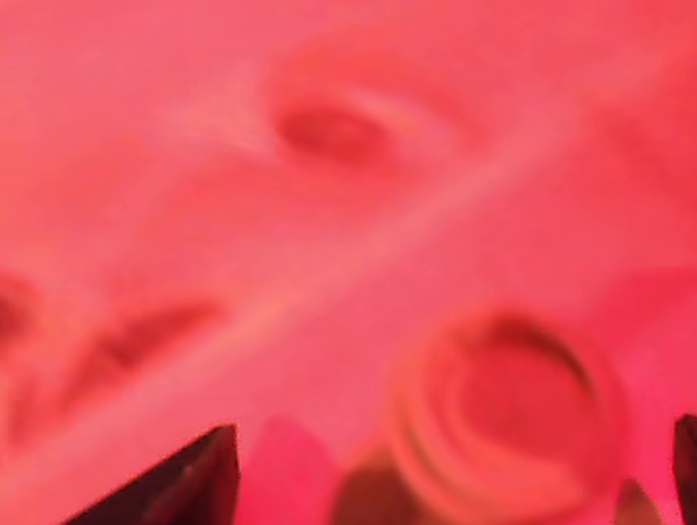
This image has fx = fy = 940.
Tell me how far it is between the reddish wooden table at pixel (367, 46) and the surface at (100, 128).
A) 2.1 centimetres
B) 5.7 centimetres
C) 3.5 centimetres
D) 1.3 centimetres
B)
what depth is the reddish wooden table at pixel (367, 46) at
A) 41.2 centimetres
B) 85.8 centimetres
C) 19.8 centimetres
C)
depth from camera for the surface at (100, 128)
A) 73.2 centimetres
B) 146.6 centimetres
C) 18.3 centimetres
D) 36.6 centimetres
C)
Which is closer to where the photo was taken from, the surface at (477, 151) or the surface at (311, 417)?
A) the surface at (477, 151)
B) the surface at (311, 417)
B)
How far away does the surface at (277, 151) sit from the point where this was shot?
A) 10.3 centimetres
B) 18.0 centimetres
B)
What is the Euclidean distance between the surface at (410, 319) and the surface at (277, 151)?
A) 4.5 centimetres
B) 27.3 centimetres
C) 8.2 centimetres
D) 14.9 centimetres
A)
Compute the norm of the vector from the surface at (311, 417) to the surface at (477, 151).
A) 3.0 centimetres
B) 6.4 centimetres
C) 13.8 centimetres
B)
